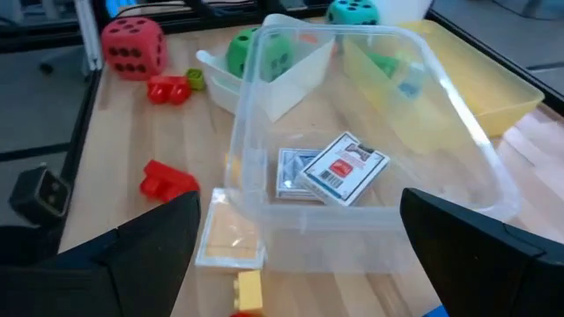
Q: Give me the depth of the point at x=539, y=80.
(A) 167 mm (B) 98 mm (C) 490 mm (D) 286 mm
A: C
Q: Between the box located at x=352, y=123 and the point at x=210, y=243, which is nearer the lens?
(A) the box located at x=352, y=123 (B) the point at x=210, y=243
A: B
Q: Please determine whether the point at x=240, y=85 is closer to the camera than the point at x=150, y=187.
(A) Yes (B) No
A: B
Q: Tell me how far into the scene the point at x=179, y=127 sits, measured from the camera.
(A) 244 mm (B) 432 mm
A: B
Q: Which object lies further away from the lens, the point at x=382, y=140 or the point at x=37, y=209?
(A) the point at x=382, y=140 (B) the point at x=37, y=209
A: A
Q: Give the 3D distance separating the box located at x=352, y=123 and the point at x=37, y=209.
(A) 403 mm (B) 807 mm (C) 1618 mm
A: A
Q: What's the as-the-crow-flies distance from the point at x=210, y=243 to the point at x=539, y=80?
(A) 596 mm (B) 4466 mm (C) 2282 mm (D) 1166 mm
A: A
